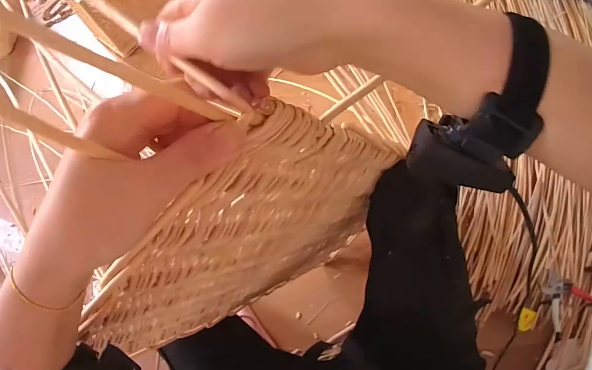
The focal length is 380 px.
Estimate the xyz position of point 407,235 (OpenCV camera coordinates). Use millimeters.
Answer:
(147, 69, 475)

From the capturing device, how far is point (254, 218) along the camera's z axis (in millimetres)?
308

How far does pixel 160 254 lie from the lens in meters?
0.24

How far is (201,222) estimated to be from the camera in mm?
246

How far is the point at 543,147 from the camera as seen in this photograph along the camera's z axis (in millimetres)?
167

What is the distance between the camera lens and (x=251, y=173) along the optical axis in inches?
9.43

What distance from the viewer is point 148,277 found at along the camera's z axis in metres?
0.25

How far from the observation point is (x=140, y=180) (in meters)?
0.15

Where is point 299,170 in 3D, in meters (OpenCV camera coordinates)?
(0.002, -0.011, 0.292)

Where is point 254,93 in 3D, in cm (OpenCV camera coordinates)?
(-2.3, -5.2, 20.7)

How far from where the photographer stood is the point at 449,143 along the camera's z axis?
20.9cm

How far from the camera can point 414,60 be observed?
171mm
